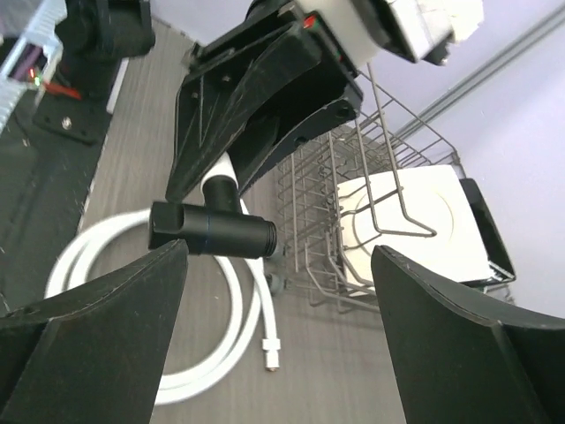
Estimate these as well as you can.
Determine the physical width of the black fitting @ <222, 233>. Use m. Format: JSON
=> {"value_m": 0.021}
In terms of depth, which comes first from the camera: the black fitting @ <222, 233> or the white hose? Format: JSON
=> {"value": "black fitting"}
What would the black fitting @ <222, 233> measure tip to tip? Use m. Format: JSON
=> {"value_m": 0.063}
